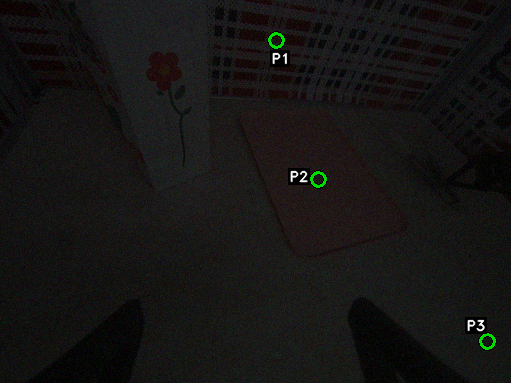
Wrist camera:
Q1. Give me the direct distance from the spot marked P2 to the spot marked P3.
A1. Approx. 35.5 cm.

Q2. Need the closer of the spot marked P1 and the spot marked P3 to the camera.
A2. The spot marked P3.

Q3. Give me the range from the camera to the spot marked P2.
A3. Approx. 47.5 cm.

